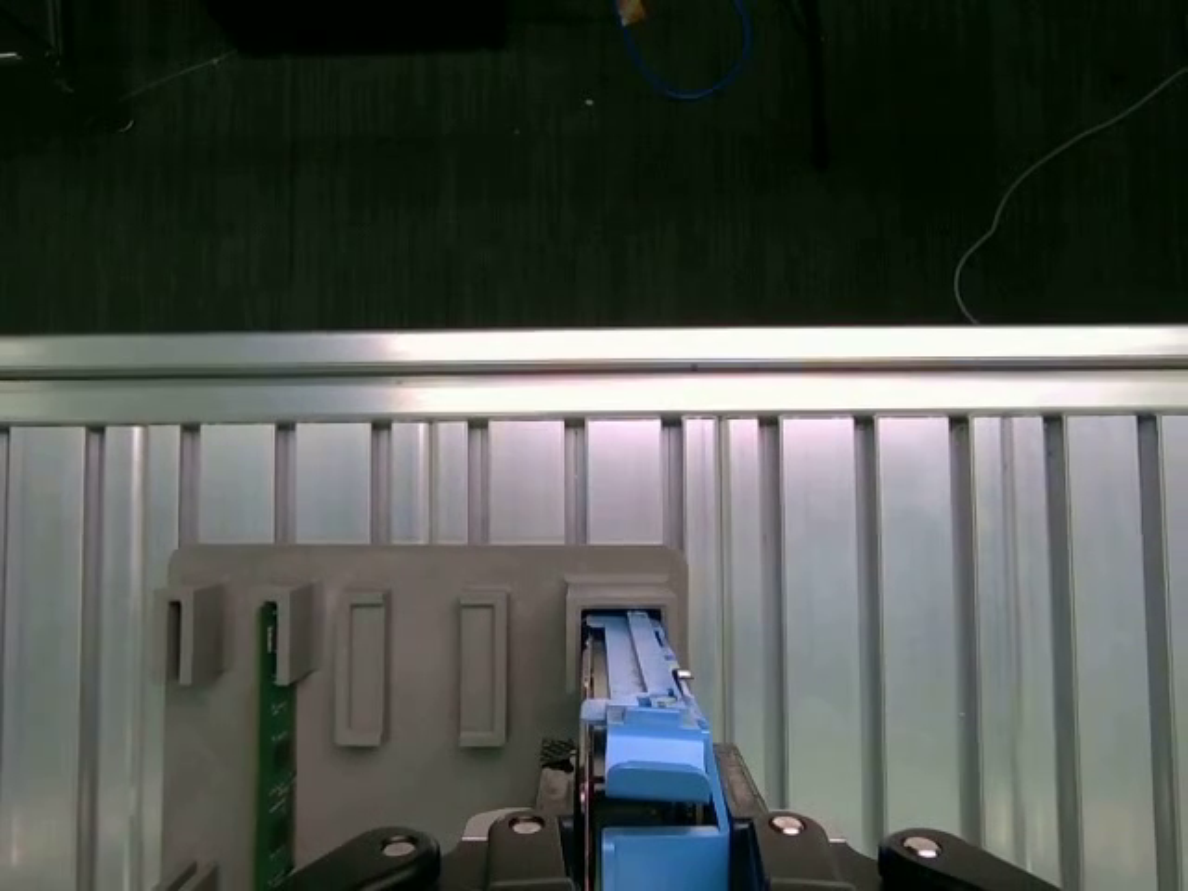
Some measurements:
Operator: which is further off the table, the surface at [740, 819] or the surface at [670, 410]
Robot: surface at [740, 819]
